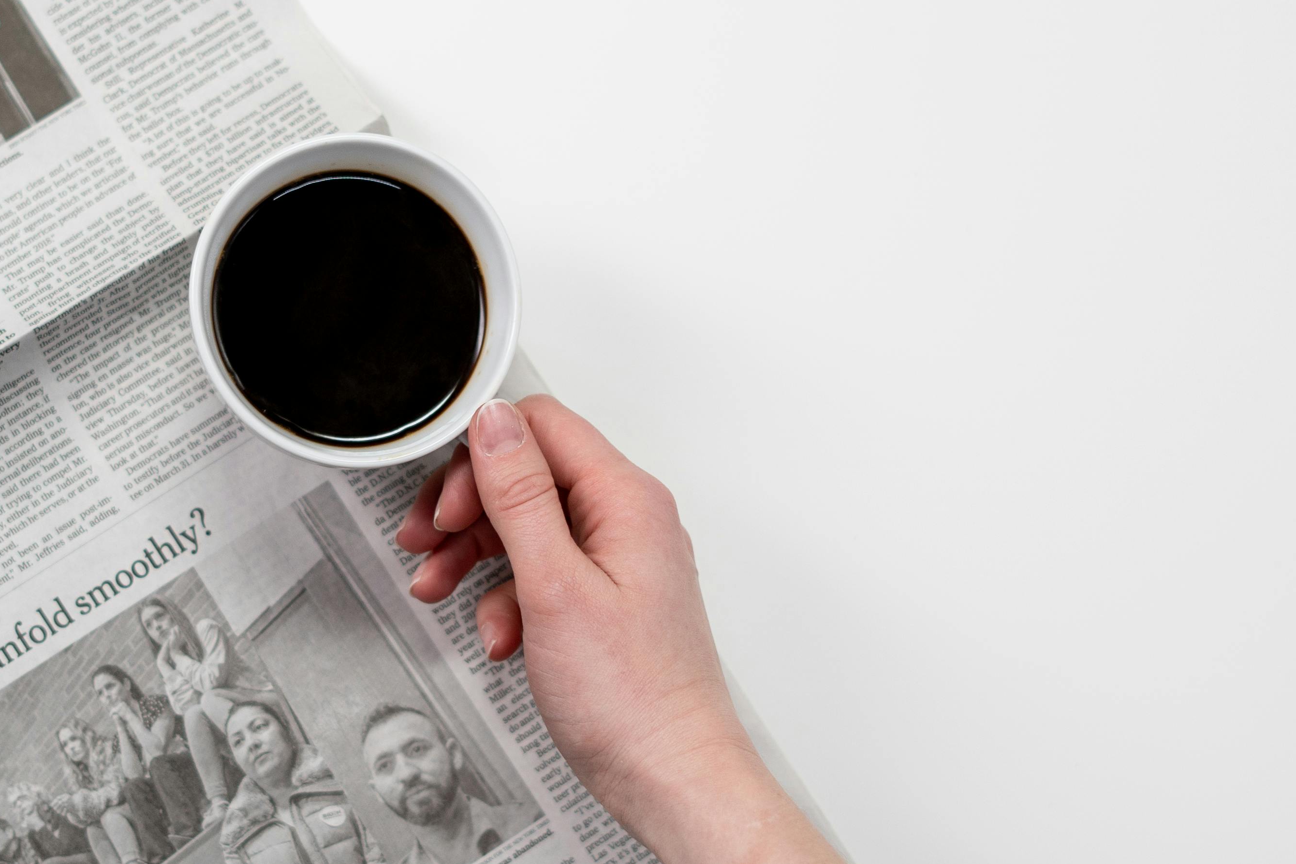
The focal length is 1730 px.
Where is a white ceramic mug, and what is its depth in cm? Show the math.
Location: (431, 188)
Edges: (280, 151), (460, 437)
Apparent size = sqrt((460 - 280)^2 + (437 - 151)^2) = 338 px
Physical size: about 8.7 cm
Distance = focal length * physical size / apparent size = 1730 * 8.7 / 338 = 44.5 cm
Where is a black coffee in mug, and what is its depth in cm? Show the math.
Location: (350, 307)
Edges: (245, 217), (451, 400)
Apparent size = sqrt((451 - 245)^2 + (400 - 217)^2) = 276 px
Physical size: about 7.2 cm
Distance = focal length * physical size / apparent size = 1730 * 7.2 / 276 = 45.1 cm
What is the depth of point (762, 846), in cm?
43.9
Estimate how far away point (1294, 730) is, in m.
0.506
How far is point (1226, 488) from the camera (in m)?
0.510
